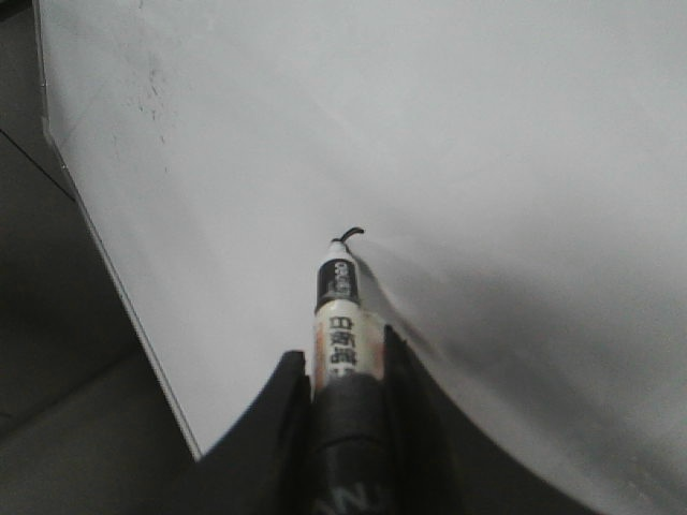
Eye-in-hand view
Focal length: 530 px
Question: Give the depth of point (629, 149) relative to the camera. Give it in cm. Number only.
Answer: 11.9

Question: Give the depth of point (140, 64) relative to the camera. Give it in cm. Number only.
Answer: 33.7

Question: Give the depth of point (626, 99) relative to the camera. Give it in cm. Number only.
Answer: 11.7

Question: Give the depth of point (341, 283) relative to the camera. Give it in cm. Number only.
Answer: 14.8

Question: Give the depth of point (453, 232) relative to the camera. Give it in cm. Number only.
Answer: 16.4

